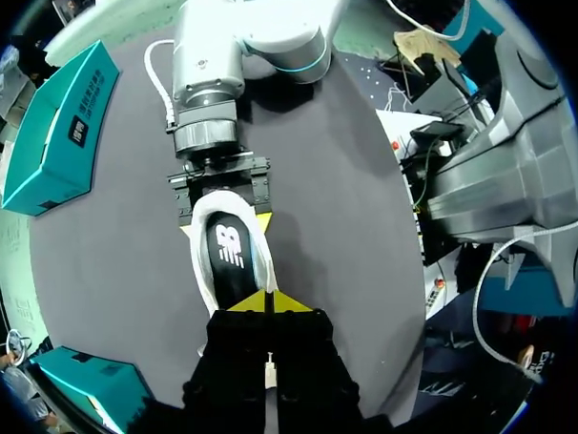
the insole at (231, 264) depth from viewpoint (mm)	249
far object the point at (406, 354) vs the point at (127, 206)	point at (406, 354)
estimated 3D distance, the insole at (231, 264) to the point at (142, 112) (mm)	364
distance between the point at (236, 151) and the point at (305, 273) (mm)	202
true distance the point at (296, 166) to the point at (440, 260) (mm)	689
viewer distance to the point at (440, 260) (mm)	609
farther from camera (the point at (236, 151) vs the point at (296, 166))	point at (296, 166)
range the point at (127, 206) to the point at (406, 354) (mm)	629
